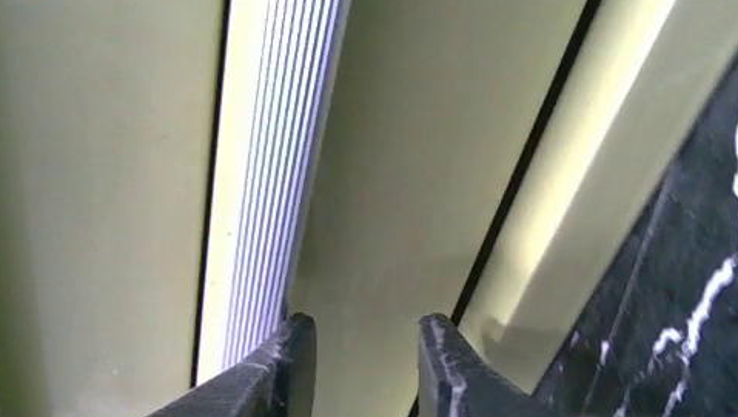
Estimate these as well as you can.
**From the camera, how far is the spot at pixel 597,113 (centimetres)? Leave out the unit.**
11.5

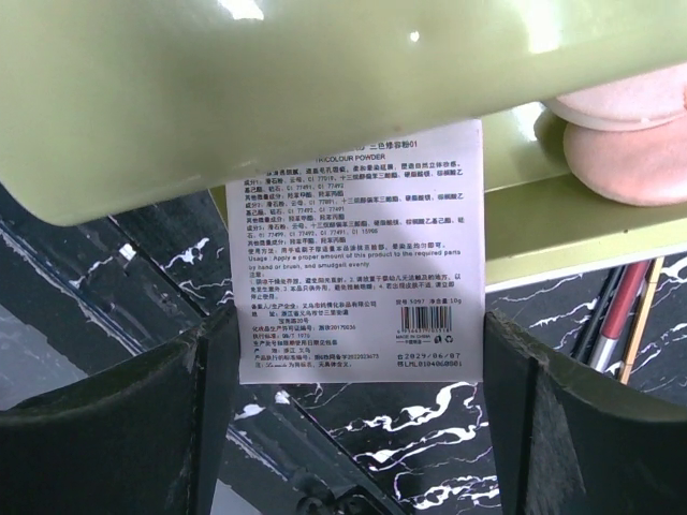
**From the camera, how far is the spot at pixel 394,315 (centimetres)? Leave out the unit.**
13.0

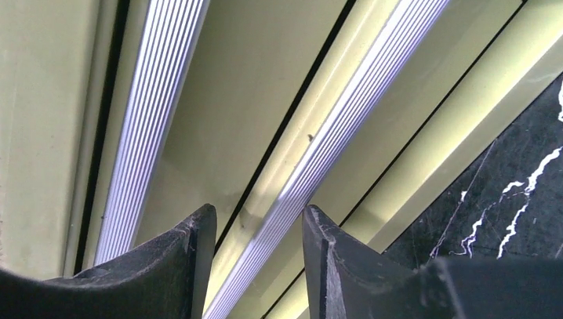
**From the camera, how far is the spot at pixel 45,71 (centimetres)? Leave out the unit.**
8.0

